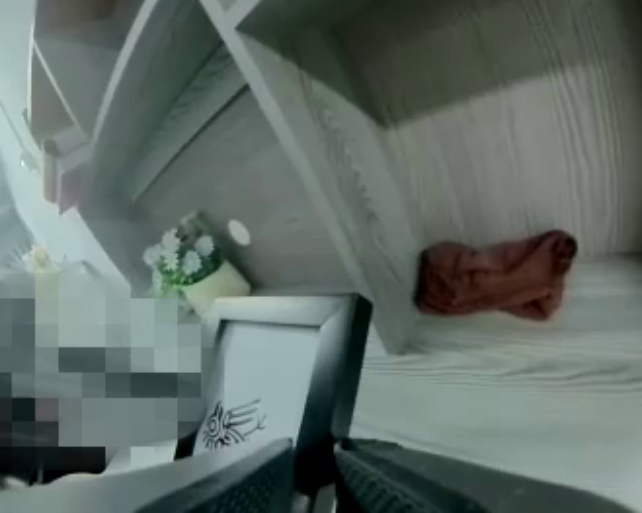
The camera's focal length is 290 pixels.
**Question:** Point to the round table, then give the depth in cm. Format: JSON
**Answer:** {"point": null, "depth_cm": null}

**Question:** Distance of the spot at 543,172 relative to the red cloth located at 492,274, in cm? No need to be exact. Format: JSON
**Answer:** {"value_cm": 10}

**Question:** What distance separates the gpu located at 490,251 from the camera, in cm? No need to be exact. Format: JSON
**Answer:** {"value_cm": null}

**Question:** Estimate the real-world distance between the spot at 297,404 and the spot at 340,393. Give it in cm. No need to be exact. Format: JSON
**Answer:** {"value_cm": 2}

